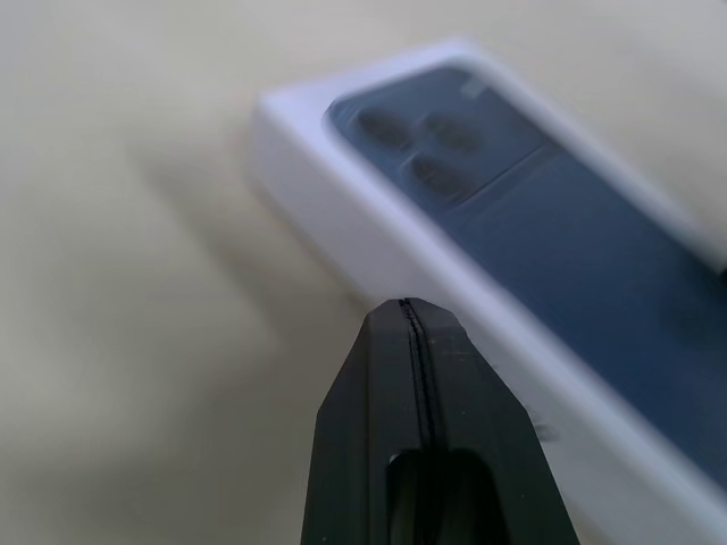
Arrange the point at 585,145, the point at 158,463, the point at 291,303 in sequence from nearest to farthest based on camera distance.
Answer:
1. the point at 158,463
2. the point at 291,303
3. the point at 585,145

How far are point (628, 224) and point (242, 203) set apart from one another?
0.106 m

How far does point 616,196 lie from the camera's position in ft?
0.427

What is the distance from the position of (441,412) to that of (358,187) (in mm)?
54

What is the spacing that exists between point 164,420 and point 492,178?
94 millimetres

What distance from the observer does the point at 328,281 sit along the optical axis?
0.108m

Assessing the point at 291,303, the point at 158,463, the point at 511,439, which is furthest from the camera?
the point at 291,303

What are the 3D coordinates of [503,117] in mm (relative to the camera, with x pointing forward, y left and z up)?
(133, -42, 47)

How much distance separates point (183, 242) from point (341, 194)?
0.131 ft

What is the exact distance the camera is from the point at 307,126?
3.98 inches

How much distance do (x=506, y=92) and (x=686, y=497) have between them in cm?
11.6

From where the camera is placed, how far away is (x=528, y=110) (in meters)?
0.141

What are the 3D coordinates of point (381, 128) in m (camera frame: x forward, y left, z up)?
(0.112, -0.005, 0.037)

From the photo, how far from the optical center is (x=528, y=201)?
11.6 centimetres

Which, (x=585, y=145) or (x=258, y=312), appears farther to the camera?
(x=585, y=145)

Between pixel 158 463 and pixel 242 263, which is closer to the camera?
pixel 158 463

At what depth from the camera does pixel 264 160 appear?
11.3 cm

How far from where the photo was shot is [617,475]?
8.1 centimetres

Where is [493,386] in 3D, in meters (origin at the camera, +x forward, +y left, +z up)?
(0.067, -0.020, -0.017)

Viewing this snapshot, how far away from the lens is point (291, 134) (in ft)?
0.330

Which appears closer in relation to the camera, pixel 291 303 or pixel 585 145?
pixel 291 303

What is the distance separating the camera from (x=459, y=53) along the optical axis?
0.137 meters
